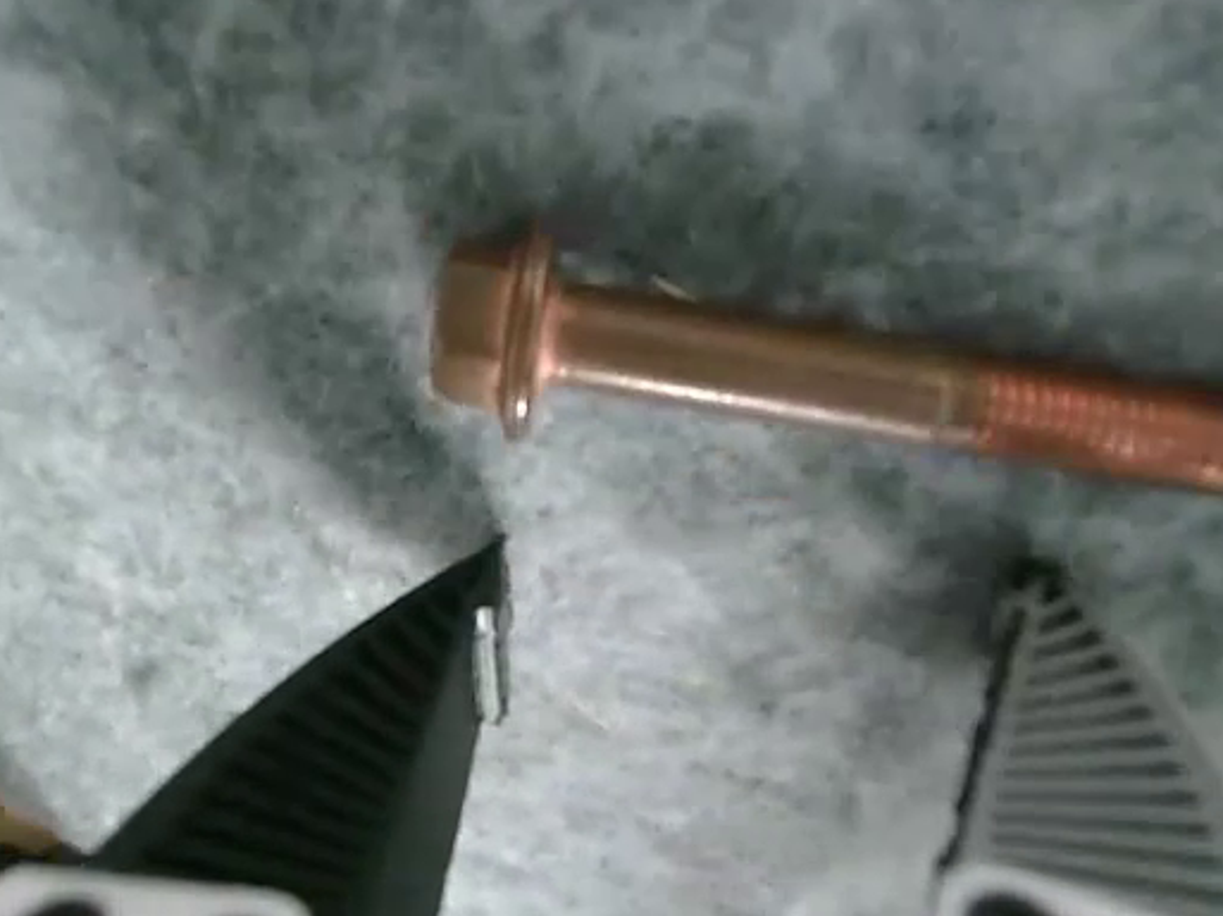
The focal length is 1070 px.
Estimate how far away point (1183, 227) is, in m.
0.088
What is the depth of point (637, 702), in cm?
13.0
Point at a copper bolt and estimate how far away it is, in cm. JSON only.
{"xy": [849, 385], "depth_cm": 9.7}
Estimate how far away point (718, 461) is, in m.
0.109
